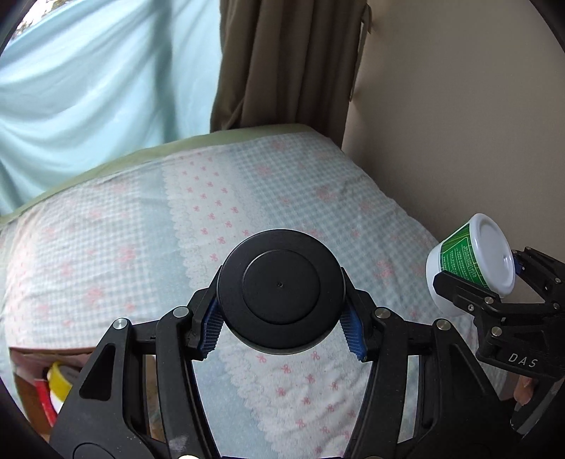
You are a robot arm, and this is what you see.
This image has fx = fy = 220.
What's the z-distance of the surface at column 192, row 283 from the camera? Tell me briefly.
Somewhere near 0.32 m.

What is the distance between the camera and the surface at column 226, row 183? Answer in a sentence.
It's about 0.47 m away.

What is the Euclidean distance between the surface at column 193, row 246 and the surface at column 192, row 283? Tell me briefly.
approx 0.07 m

How far is it from the surface at column 226, row 183 over to the surface at column 287, row 183? Tell me briefly.
approx 0.14 m

Which object, the surface at column 287, row 241 or the surface at column 193, row 246, has more distance to the camera? Answer in a sentence.
The surface at column 193, row 246 lies farther out.

camera to the surface at column 278, row 126 distance pls
Answer in a sentence.
It's 0.68 m away.

Work out how far the surface at column 287, row 183 is from the camera's viewpoint. Answer in a sentence.
It's 0.50 m away.

